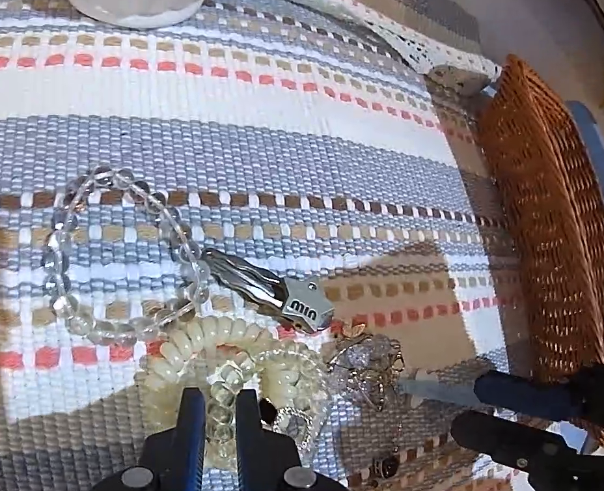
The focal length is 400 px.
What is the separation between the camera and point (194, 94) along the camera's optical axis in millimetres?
168

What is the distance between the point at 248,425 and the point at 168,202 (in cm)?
8.9

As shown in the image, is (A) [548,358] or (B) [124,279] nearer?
(B) [124,279]

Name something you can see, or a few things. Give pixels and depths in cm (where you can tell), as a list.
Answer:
- clear bead bracelet [110, 255]
- silver hair clip [266, 288]: 15.3 cm
- cream coil bracelet [227, 346]

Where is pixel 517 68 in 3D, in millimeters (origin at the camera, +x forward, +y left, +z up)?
(242, -162, 131)

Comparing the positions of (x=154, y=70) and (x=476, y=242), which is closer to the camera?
(x=154, y=70)

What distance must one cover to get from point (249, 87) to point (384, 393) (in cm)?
15.9

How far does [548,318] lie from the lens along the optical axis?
25.0 centimetres

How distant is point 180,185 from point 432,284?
0.470 feet

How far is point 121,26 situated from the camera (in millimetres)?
160

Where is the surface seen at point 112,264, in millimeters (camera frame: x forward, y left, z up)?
(127, 65, -5)

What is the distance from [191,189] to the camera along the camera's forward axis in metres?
0.15

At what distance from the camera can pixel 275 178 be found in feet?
0.58

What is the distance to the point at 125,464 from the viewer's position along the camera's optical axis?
0.355 ft

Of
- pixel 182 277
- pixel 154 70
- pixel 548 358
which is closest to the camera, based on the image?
pixel 182 277

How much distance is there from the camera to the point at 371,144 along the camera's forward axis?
0.22 meters

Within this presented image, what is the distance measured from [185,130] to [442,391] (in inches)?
6.94

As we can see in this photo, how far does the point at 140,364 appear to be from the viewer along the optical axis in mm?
122
